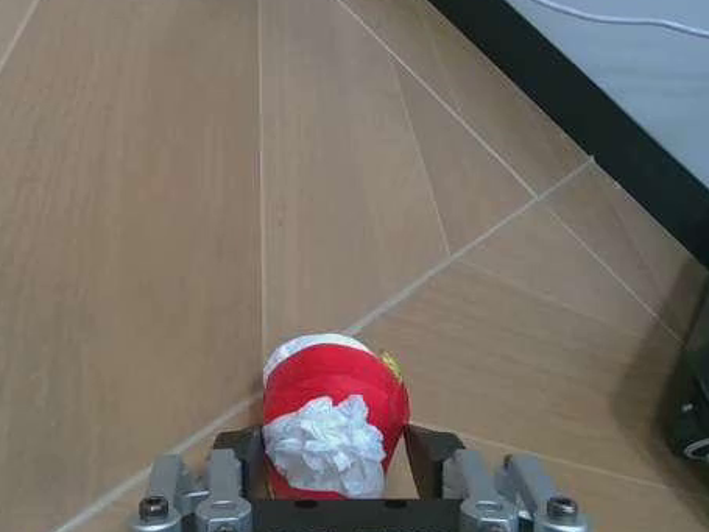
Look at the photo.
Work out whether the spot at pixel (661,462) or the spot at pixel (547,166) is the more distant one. The spot at pixel (547,166) is farther.
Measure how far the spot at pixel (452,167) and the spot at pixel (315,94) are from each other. Estimated: 13.0 centimetres.
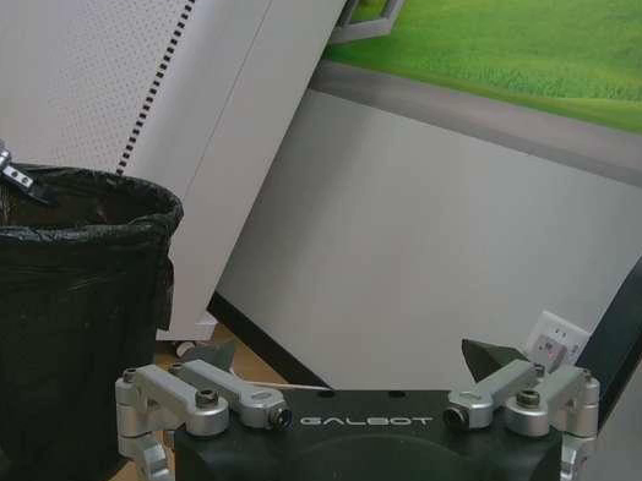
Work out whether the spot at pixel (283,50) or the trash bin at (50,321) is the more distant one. The spot at pixel (283,50) is farther.
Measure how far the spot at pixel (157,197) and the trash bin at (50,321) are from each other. Estimated: 17.5 centimetres.
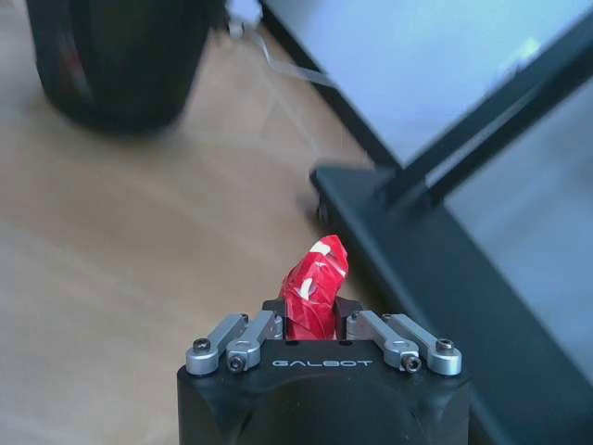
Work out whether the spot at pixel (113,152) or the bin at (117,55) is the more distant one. The spot at pixel (113,152) is farther.
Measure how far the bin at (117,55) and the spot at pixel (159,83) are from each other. Estimated: 5.8 centimetres.
